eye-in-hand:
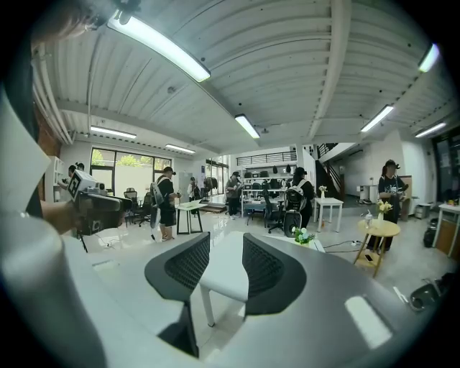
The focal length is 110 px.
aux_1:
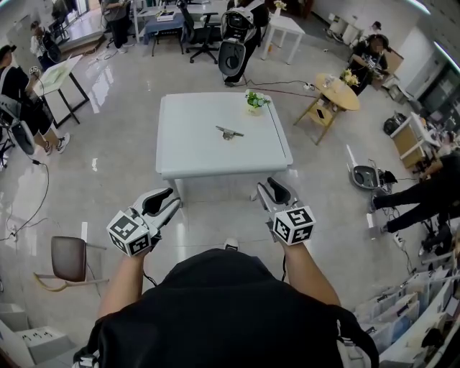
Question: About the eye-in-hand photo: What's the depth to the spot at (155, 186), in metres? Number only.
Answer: 1.83

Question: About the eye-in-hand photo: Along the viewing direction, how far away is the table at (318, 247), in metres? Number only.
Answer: 0.59

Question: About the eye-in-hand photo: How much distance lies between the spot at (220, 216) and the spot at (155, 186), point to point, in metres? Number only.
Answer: 2.62

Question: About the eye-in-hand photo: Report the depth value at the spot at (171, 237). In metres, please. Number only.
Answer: 2.16

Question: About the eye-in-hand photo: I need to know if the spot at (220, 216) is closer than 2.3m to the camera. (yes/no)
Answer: no

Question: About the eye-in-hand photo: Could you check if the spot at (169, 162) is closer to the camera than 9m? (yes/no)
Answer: yes

